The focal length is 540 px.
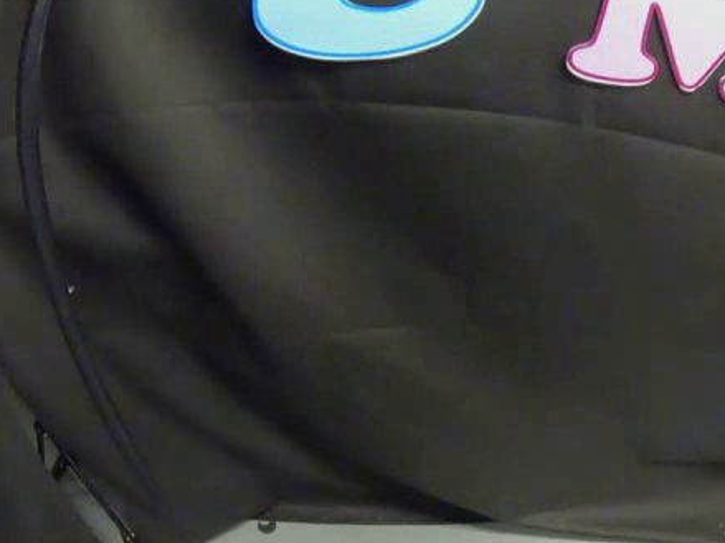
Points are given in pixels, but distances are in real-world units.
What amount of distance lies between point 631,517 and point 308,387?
2.015 ft

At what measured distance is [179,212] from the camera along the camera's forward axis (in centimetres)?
65.1

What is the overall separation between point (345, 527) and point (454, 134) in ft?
2.665

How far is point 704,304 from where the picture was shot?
1.907 ft

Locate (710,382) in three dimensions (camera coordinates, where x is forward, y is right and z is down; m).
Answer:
(0.622, 0.498, 0.172)

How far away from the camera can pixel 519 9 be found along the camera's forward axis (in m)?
0.503

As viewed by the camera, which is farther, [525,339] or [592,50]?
[525,339]

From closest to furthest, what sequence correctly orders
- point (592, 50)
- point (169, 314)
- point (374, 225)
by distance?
point (592, 50) < point (374, 225) < point (169, 314)

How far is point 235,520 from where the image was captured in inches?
36.36

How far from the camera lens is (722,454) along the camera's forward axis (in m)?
0.669

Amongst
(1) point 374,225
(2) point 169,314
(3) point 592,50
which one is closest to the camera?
(3) point 592,50

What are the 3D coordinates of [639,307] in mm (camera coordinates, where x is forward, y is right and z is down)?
(603, 351, 46)

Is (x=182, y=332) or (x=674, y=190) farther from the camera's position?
(x=182, y=332)

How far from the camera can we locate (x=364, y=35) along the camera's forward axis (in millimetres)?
544

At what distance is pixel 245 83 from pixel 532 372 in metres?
0.562

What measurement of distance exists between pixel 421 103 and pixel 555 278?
0.287 metres

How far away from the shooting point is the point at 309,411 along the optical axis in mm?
763

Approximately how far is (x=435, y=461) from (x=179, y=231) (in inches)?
21.11

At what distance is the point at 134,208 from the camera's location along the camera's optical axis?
25.81 inches

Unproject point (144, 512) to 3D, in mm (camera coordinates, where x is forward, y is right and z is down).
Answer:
(897, -480, 493)

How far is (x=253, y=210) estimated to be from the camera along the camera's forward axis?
2.092 feet

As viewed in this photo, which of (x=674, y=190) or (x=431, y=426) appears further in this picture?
(x=431, y=426)

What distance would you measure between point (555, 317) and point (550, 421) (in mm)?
196
